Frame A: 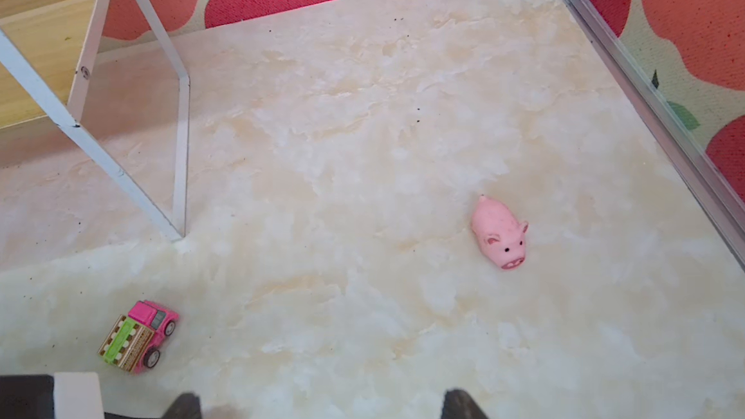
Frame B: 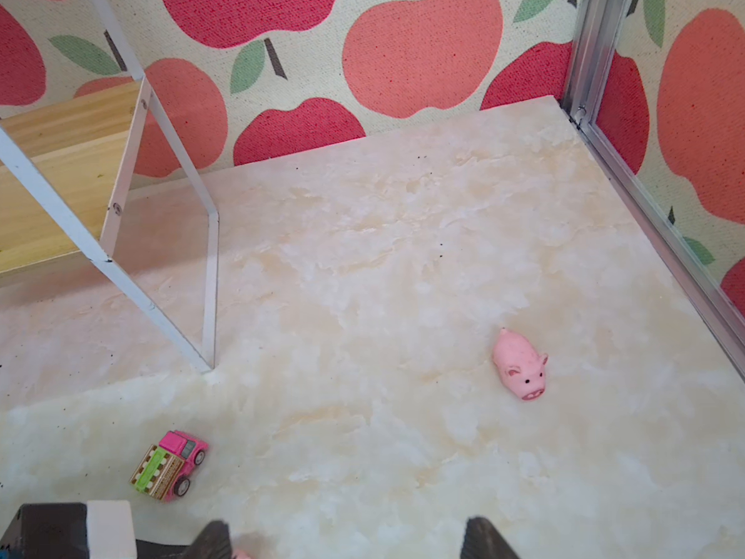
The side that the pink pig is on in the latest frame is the right.
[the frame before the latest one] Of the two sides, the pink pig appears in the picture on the right.
